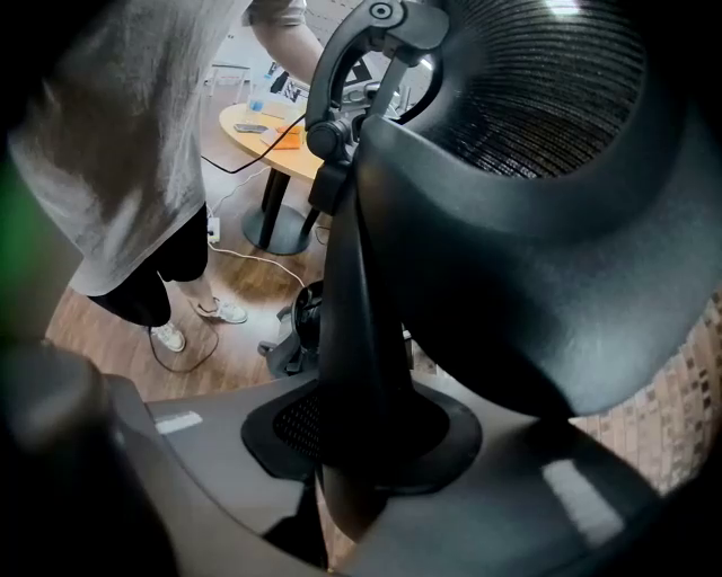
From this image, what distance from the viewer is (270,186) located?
1047 millimetres

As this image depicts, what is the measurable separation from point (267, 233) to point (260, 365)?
785 mm

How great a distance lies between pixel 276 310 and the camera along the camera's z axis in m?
0.94

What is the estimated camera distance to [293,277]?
1.10 m

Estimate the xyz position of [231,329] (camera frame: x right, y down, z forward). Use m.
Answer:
(-0.687, 0.234, 0.755)

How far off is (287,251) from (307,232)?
0.28 metres

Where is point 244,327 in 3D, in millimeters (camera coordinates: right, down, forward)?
(-636, 227, 797)

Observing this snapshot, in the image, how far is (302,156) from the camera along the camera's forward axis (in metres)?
0.56

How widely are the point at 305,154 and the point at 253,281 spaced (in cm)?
75.3

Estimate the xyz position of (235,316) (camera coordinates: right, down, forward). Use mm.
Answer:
(-689, 167, 791)

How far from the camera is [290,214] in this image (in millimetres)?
1322

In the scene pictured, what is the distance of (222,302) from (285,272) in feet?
1.44

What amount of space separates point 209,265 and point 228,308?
0.30 meters

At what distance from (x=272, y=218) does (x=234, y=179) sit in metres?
0.84

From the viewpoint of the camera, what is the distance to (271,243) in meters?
1.09

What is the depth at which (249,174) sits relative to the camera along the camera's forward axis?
1.27 m

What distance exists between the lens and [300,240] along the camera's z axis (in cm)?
125.9

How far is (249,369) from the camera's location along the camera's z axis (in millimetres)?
722
